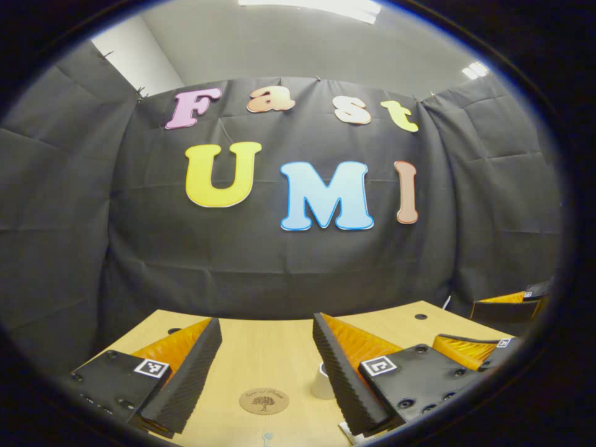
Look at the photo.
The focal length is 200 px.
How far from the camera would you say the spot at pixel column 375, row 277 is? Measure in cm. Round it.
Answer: about 89 cm
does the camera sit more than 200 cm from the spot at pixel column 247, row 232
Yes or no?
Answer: no
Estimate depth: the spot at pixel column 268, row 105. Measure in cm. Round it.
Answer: about 97 cm
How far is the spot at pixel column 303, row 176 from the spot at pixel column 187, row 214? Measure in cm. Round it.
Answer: about 56 cm
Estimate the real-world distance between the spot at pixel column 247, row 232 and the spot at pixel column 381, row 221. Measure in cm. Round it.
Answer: about 64 cm
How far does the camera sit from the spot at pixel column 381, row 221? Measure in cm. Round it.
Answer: about 93 cm
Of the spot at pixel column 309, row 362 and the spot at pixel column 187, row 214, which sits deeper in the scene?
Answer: the spot at pixel column 187, row 214
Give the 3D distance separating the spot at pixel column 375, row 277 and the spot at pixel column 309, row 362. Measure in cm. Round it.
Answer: about 59 cm
